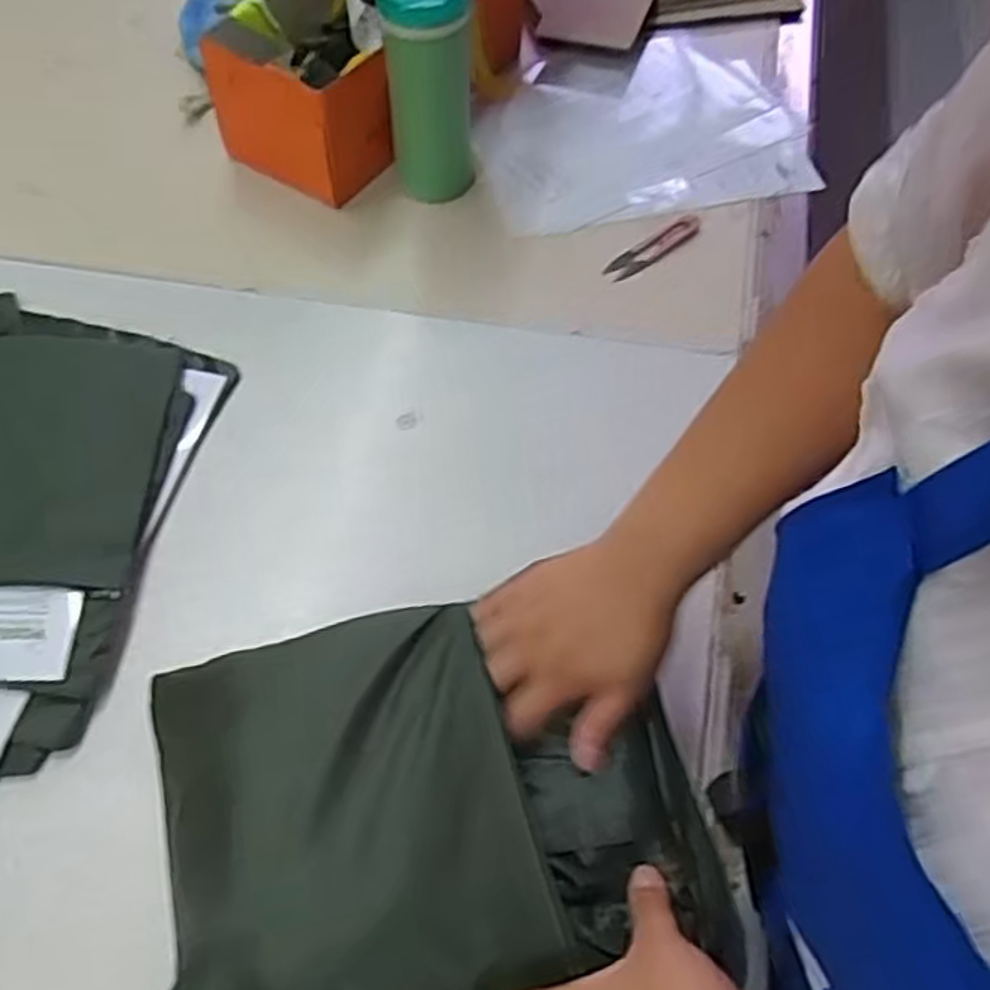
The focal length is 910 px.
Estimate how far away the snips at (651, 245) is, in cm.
81.4
